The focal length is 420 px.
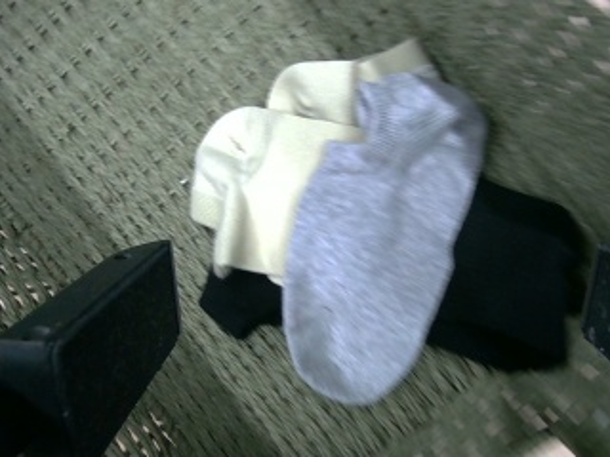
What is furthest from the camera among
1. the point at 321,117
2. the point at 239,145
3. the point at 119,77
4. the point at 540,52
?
the point at 119,77

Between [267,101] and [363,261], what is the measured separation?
0.362ft

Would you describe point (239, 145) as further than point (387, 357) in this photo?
Yes

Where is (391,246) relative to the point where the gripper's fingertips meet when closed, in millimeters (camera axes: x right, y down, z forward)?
(20, 2, 71)

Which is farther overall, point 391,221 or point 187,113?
point 187,113

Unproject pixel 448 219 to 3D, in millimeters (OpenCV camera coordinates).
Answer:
(67, -4, 187)

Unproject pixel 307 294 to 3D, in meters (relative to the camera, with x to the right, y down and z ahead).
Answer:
(0.002, 0.030, 0.193)

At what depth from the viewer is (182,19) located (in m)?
0.246

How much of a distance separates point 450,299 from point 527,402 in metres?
0.052

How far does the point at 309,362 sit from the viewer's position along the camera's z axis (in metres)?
0.188

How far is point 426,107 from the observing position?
172 millimetres

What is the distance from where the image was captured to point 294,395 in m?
0.230

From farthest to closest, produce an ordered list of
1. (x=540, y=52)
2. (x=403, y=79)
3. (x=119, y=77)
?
(x=119, y=77) → (x=403, y=79) → (x=540, y=52)

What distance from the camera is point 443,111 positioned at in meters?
0.172

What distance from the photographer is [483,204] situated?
0.191 metres

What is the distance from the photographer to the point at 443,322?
7.27 inches

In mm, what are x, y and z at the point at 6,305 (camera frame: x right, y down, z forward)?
(-145, 38, 215)

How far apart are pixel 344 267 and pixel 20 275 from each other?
177 mm

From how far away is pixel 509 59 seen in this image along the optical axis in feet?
0.541

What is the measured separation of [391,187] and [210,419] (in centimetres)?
16.8

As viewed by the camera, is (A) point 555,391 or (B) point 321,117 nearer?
(A) point 555,391

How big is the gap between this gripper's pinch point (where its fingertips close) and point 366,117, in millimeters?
80

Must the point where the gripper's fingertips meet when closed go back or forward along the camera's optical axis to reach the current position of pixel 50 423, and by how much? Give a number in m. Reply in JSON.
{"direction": "back", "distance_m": 0.051}

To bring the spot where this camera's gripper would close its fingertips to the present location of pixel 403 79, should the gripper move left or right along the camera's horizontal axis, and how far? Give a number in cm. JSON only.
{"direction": "right", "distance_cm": 2.4}

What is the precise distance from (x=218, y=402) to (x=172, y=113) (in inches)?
6.61

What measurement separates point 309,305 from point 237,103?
12.2cm

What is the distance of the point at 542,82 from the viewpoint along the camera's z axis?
15.6 cm
